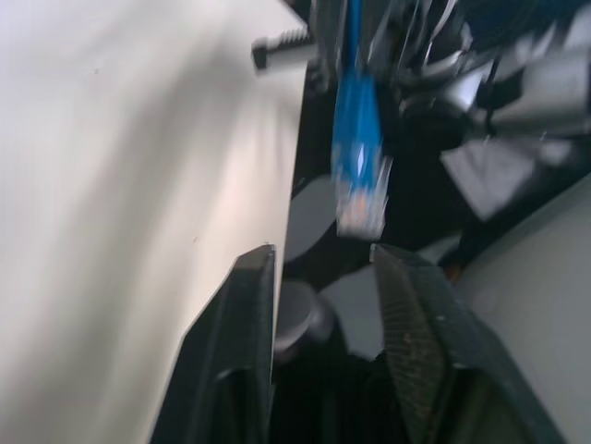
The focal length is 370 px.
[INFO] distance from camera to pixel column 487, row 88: 30 centimeters
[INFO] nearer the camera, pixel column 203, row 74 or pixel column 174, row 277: pixel column 174, row 277
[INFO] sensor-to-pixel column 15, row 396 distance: 12 centimeters
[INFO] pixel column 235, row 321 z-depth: 7 centimeters
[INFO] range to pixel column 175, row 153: 22 centimeters
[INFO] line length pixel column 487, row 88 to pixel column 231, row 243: 25 centimeters
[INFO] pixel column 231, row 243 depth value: 22 centimeters
